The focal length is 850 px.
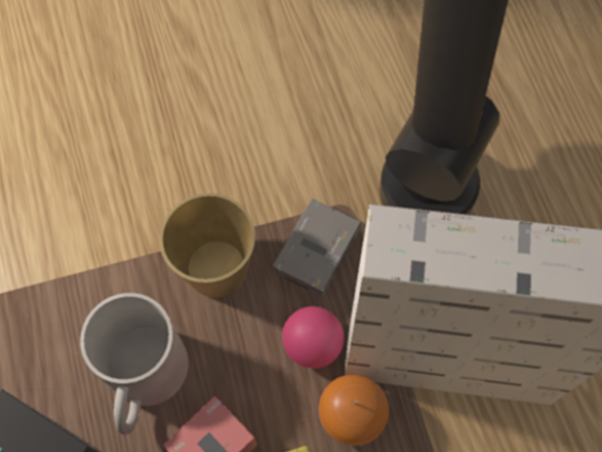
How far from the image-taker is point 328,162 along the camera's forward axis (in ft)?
3.055

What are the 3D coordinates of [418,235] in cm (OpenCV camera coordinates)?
(7.8, 0.7, 56.9)

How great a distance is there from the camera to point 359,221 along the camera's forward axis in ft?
2.891

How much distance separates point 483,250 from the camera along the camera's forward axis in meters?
0.565

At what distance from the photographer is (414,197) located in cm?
87.2

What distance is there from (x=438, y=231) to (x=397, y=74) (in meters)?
0.440

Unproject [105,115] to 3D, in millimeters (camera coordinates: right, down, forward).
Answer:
(-222, -125, 957)

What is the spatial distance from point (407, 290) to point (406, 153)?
9.12 inches

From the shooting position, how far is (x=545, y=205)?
2.982 ft

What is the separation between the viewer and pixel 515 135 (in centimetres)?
94.2

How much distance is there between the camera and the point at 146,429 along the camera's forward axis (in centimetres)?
82.1

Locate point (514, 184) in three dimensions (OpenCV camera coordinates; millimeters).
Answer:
(228, -44, 919)

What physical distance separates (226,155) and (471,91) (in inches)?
13.12

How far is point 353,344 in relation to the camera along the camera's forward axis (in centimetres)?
71.8

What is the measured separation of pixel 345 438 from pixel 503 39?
0.498 m

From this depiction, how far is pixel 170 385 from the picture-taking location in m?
0.804
